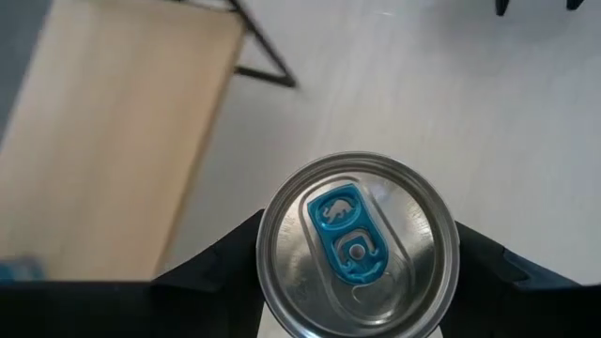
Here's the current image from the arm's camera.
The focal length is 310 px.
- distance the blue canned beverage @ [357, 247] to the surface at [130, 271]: 23.9 cm
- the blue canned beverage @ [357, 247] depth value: 7.7 cm
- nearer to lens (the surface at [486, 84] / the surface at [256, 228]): the surface at [256, 228]
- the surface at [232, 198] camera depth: 39.0 cm
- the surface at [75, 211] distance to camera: 26.5 cm
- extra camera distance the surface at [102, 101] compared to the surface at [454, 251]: 19.6 cm
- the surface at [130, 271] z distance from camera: 24.8 cm
